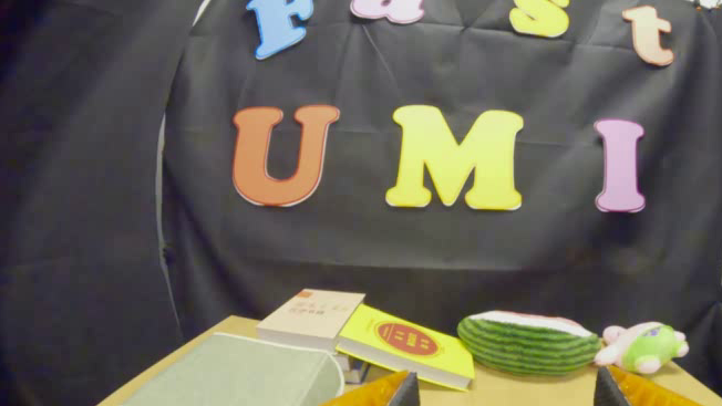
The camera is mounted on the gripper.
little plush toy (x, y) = (645, 346)
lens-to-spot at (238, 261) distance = 1088 millimetres.
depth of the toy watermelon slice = 590 millimetres.
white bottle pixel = White bottle not visible.
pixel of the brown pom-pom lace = No brown pom-pom lace in this image.
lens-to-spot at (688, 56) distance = 784 millimetres.
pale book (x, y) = (310, 318)
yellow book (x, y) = (404, 346)
